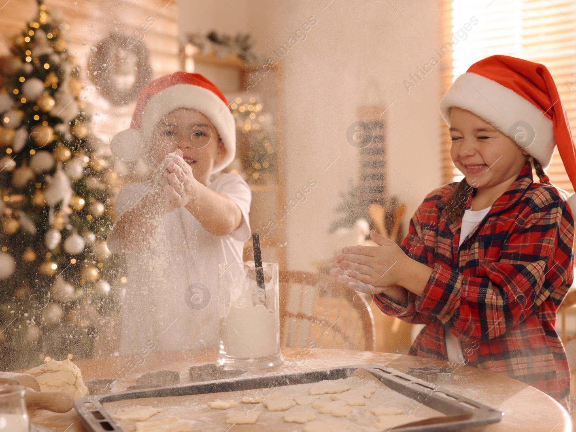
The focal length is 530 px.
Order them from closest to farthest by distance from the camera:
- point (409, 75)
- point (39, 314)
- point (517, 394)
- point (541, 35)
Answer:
1. point (517, 394)
2. point (39, 314)
3. point (409, 75)
4. point (541, 35)

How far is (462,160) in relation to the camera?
1076 millimetres

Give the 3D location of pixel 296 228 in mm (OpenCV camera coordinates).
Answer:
(17, 25, 1118)

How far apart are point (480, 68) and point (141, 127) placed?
0.69m

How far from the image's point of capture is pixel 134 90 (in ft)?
3.31

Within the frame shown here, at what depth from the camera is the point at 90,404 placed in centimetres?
63

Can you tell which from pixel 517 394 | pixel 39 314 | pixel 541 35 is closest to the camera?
pixel 517 394

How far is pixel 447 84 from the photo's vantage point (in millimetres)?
1187

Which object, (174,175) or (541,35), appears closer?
(174,175)

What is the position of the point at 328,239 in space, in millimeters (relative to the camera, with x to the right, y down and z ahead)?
(86, 50, 1142)

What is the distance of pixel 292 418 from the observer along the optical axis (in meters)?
0.64

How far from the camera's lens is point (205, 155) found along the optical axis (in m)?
1.05

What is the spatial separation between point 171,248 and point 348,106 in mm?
477

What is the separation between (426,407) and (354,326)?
0.49 metres

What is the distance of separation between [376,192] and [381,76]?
25 centimetres

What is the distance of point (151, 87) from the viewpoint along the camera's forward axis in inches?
39.9

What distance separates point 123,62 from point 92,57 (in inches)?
2.3

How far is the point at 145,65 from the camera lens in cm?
101

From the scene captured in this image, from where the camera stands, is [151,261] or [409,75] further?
[409,75]

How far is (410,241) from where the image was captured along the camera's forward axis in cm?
116

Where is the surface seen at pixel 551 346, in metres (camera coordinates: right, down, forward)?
(0.49, 0.24, 1.00)

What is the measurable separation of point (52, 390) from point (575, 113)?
1.89 metres

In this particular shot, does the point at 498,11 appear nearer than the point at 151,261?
No
